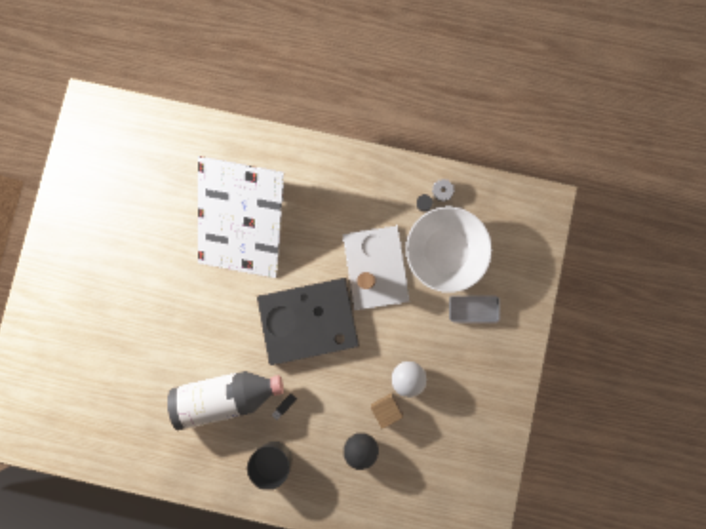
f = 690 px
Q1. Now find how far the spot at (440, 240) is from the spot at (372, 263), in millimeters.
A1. 122

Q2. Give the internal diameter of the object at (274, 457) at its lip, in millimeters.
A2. 65

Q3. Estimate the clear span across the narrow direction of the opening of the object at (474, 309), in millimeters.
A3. 39

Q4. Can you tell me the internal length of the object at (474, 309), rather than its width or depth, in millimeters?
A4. 78

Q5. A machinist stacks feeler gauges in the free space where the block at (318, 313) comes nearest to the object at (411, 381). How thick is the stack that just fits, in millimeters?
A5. 69

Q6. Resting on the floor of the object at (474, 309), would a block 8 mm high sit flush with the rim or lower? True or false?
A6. True

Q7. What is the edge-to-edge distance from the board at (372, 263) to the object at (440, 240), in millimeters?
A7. 26

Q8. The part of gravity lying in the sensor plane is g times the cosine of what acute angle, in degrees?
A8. 85

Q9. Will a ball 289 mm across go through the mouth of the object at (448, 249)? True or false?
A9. False

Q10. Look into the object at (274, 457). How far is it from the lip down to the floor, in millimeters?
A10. 43

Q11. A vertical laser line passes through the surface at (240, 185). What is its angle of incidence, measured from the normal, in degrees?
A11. 36

